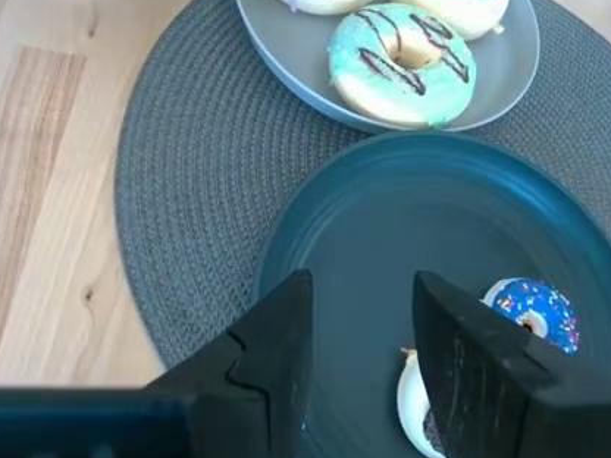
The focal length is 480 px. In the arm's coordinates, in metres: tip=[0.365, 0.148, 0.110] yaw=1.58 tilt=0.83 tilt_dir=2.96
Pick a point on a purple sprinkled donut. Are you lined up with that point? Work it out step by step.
Purple sprinkled donut: pixel (532, 314)
Spot straight below the gripper: (293, 376)
Offset right in the image ≈ 0.111 m
Offset up in the image ≈ 0.028 m
Image right, in the arm's axes = (cos(yaw), sin(yaw)) = (cos(1.58), sin(1.58)) = (-0.009, 1.000)
Image up, in the arm's axes = (-sin(yaw), cos(yaw)) = (-1.000, -0.009)
Move = offset right · image right + offset up · image up = 0.111 · (-0.009, 1.000) + 0.028 · (-1.000, -0.009) = (-0.029, 0.111) m
Target = tip + move = (0.365, 0.148) + (-0.029, 0.111) = (0.336, 0.259) m
Length of the move = √((-0.029)² + 0.111²) = 0.115 m
Lined up (within 0.02 m)? 0.115 ≥ 0.02, so no
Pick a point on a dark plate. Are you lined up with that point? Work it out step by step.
Dark plate: pixel (353, 244)
Spot straight below the gripper: (293, 376)
Offset right in the image ≈ 0.028 m
Offset up in the image ≈ 0.064 m
Image right, in the arm's axes = (cos(yaw), sin(yaw)) = (cos(1.58), sin(1.58)) = (-0.009, 1.000)
Image up, in the arm's axes = (-sin(yaw), cos(yaw)) = (-1.000, -0.009)
Move = offset right · image right + offset up · image up = 0.028 · (-0.009, 1.000) + 0.064 · (-1.000, -0.009) = (-0.064, 0.027) m
Target = tip + move = (0.365, 0.148) + (-0.064, 0.027) = (0.301, 0.175) m
Length of the move = √((-0.064)² + 0.027²) = 0.069 m
Lined up (within 0.02 m)? 0.069 ≥ 0.02, so no
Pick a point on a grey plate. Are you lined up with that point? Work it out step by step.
Grey plate: pixel (516, 77)
Spot straight below the gripper: (293, 376)
Offset right in the image ≈ 0.134 m
Offset up in the image ≈ 0.182 m
Image right, in the arm's axes = (cos(yaw), sin(yaw)) = (cos(1.58), sin(1.58)) = (-0.009, 1.000)
Image up, in the arm's axes = (-sin(yaw), cos(yaw)) = (-1.000, -0.009)
Move = offset right · image right + offset up · image up = 0.134 · (-0.009, 1.000) + 0.182 · (-1.000, -0.009) = (-0.183, 0.132) m
Target = tip + move = (0.365, 0.148) + (-0.183, 0.132) = (0.182, 0.280) m
Length of the move = √((-0.183)² + 0.132²) = 0.226 m
Lined up (within 0.02 m)? 0.226 ≥ 0.02, so no
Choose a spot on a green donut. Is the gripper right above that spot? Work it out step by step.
Green donut: pixel (404, 59)
Spot straight below the gripper: (293, 376)
Offset right in the image ≈ 0.052 m
Offset up in the image ≈ 0.165 m
Image right, in the arm's axes = (cos(yaw), sin(yaw)) = (cos(1.58), sin(1.58)) = (-0.009, 1.000)
Image up, in the arm's axes = (-sin(yaw), cos(yaw)) = (-1.000, -0.009)
Move = offset right · image right + offset up · image up = 0.052 · (-0.009, 1.000) + 0.165 · (-1.000, -0.009) = (-0.165, 0.051) m
Target = tip + move = (0.365, 0.148) + (-0.165, 0.051) = (0.200, 0.199) m
Length of the move = √((-0.165)² + 0.051²) = 0.173 m
Lined up (within 0.02 m)? 0.173 ≥ 0.02, so no
